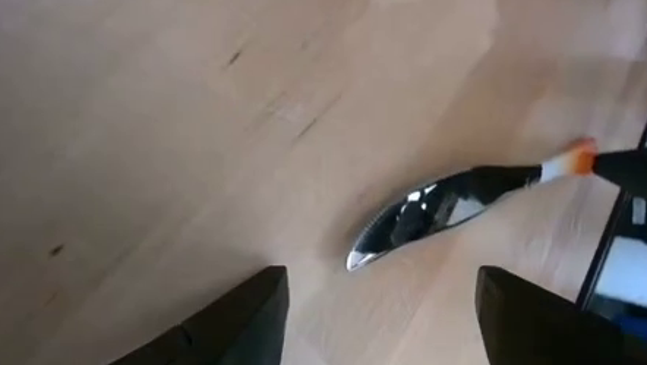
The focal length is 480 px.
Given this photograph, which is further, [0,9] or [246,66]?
[246,66]

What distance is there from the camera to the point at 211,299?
98 millimetres

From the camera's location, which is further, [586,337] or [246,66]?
[246,66]

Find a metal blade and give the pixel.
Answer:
(413, 219)

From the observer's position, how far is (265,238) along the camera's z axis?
107 mm

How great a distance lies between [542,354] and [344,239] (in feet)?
0.203

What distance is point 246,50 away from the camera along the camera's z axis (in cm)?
9.6

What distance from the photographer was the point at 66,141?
0.074 meters

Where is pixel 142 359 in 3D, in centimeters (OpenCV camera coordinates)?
(-2.4, 2.4, 6.2)

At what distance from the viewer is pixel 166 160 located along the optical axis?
0.284ft

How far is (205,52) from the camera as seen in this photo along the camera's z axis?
89 millimetres

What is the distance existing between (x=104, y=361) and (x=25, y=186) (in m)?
0.034

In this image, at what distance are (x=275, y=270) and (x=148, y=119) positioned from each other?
41 millimetres

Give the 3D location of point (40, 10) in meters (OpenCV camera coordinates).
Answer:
(-0.041, -0.025, 0.069)

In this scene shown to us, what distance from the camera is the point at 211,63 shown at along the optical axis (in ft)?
0.296

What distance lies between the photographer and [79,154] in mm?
75

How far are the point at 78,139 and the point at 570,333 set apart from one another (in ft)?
0.267
